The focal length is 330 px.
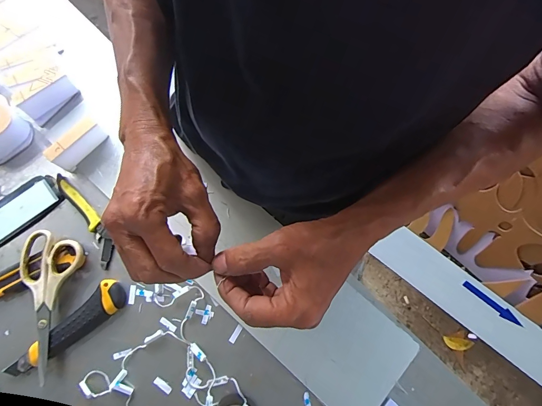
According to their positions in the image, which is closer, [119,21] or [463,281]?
[119,21]

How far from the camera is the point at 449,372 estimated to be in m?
0.458

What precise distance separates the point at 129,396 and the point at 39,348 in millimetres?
130

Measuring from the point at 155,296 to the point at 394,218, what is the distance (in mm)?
334

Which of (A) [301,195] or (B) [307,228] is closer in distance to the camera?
(B) [307,228]

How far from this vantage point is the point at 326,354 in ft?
1.474

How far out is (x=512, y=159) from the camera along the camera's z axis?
286mm

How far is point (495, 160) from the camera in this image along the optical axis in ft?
0.944

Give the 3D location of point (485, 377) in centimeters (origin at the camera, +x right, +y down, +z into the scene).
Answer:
(73.9, 60.5, 118.1)

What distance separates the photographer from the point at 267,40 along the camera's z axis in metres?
0.242

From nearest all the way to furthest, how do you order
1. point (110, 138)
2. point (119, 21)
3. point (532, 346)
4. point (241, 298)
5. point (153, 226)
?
point (153, 226) → point (241, 298) → point (119, 21) → point (110, 138) → point (532, 346)

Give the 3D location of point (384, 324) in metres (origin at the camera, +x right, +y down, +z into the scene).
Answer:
(0.155, 0.166, 0.463)

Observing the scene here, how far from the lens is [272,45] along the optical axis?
0.244 m

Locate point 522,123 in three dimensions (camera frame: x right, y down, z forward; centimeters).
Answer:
(20.9, -6.6, 28.6)

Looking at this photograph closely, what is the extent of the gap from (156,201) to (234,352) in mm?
285

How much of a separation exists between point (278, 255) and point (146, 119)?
16.1 centimetres

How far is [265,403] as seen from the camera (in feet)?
1.417

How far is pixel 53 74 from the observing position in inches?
18.96

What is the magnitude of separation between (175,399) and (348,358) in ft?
0.761

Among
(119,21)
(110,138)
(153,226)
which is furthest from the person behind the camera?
(110,138)

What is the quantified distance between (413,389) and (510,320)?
3.109 ft

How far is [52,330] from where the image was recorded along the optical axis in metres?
0.419

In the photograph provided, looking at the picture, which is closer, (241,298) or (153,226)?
(153,226)
